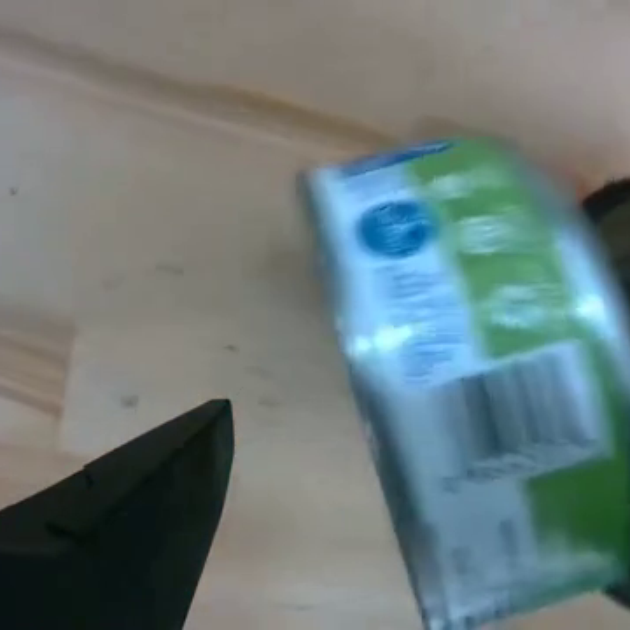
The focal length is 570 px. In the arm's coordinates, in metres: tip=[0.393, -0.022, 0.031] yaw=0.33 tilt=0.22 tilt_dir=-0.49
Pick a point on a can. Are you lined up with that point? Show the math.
Can: pixel (501, 385)
Spot straight below the gripper: (409, 419)
Gap right in the picture ≈ 0.004 m
Gap up in the picture ≈ 0.027 m
Picture right, in the arm's axes = (cos(yaw), sin(yaw)) = (cos(0.33), sin(0.33)) = (0.946, 0.324)
Picture up, in the arm's axes = (-sin(yaw), cos(yaw)) = (-0.324, 0.946)
Move = gap right × picture right + gap up × picture up = 0.004 × (0.946, 0.324) + 0.027 × (-0.324, 0.946) = (-0.005, 0.027) m
New position = tip + move = (0.393, -0.022) + (-0.005, 0.027) = (0.388, 0.005) m
Distance to move = √((-0.005)² + 0.027²) = 0.027 m
Lined up (within 0.02 m)? 0.027 ≥ 0.02, so no
